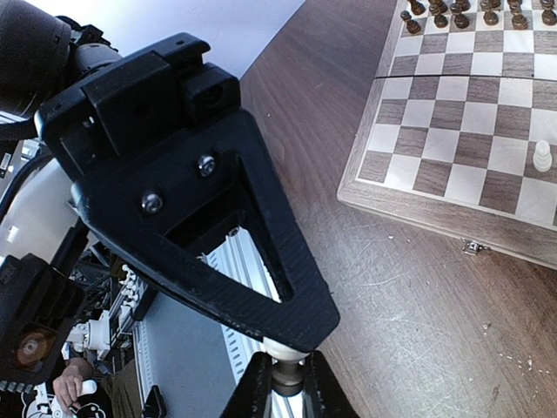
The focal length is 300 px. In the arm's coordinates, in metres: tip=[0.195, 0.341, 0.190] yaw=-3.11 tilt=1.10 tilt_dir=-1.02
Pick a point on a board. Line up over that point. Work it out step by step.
Board: pixel (439, 161)
Going straight down, the gripper lands at: (439, 339)
Gap right in the image ≈ 0.038 m
Gap up in the image ≈ 0.140 m
Image right, in the arm's axes = (cos(yaw), sin(yaw)) = (cos(-3.11), sin(-3.11)) = (-1.000, -0.032)
Image up, in the arm's axes = (-sin(yaw), cos(yaw)) = (0.032, -1.000)
Move = gap right · image right + gap up · image up = 0.038 · (-1.000, -0.032) + 0.140 · (0.032, -1.000) = (-0.034, -0.141) m
Target = tip + move = (0.195, 0.341) + (-0.034, -0.141) = (0.161, 0.200) m
Length of the move = √((-0.034)² + (-0.141)²) = 0.145 m
Already lined up (within 0.02 m)? 0.145 ≥ 0.02, so no
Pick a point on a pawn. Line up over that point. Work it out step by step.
Pawn: pixel (412, 26)
Going straight down, the gripper lands at: (439, 339)
Gap right in the image ≈ 0.075 m (as if seen from straight overhead; perspective puts the point's pixel left of the landing spot)
Gap up in the image ≈ 0.302 m
Image right, in the arm's axes = (cos(yaw), sin(yaw)) = (cos(-3.11), sin(-3.11)) = (-1.000, -0.032)
Image up, in the arm's axes = (-sin(yaw), cos(yaw)) = (0.032, -1.000)
Move = gap right · image right + gap up · image up = 0.075 · (-1.000, -0.032) + 0.302 · (0.032, -1.000) = (-0.065, -0.304) m
Target = tip + move = (0.195, 0.341) + (-0.065, -0.304) = (0.130, 0.037) m
Length of the move = √((-0.065)² + (-0.304)²) = 0.311 m
Already lined up (within 0.02 m)? 0.311 ≥ 0.02, so no
